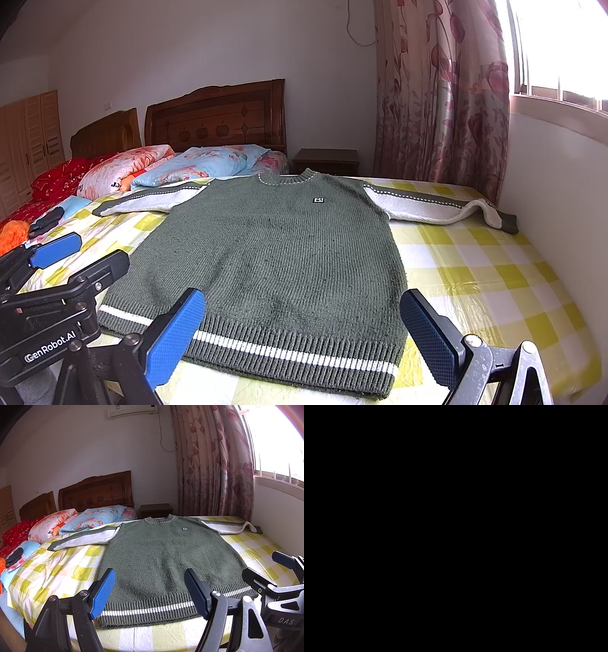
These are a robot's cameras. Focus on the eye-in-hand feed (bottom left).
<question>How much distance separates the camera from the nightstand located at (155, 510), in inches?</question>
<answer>It's 63.7 in away.</answer>
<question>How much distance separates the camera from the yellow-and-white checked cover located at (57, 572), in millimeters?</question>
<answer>About 274 mm from the camera.</answer>
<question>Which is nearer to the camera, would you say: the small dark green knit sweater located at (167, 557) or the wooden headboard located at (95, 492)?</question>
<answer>The small dark green knit sweater is closer to the camera.</answer>
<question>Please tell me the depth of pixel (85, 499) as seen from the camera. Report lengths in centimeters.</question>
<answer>Estimated at 172.6 cm.</answer>
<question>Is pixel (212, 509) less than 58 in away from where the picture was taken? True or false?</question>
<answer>true</answer>
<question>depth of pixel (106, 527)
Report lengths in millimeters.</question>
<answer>Maybe 524 mm.</answer>
